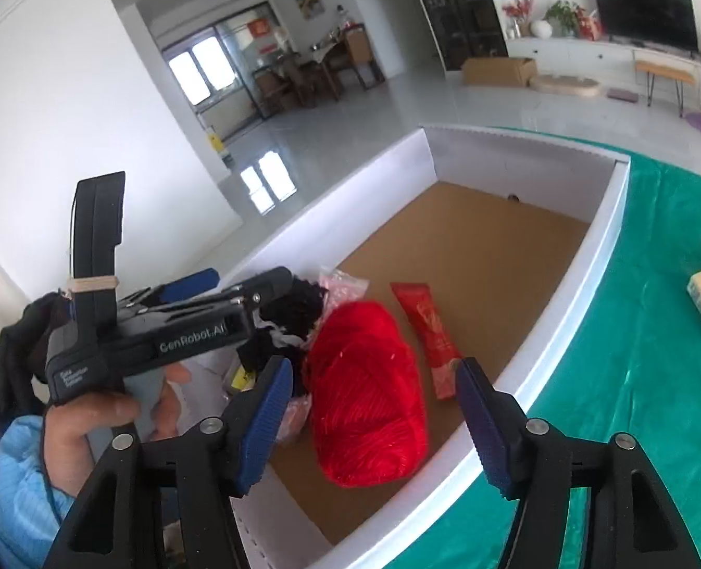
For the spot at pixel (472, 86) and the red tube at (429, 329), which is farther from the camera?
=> the spot at pixel (472, 86)
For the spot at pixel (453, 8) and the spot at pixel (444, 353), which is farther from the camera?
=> the spot at pixel (453, 8)
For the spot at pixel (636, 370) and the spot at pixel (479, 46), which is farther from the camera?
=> the spot at pixel (479, 46)
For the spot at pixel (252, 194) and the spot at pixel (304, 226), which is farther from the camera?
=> the spot at pixel (252, 194)
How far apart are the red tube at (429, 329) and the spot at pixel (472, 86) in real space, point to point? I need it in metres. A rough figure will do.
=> approx. 3.0 meters
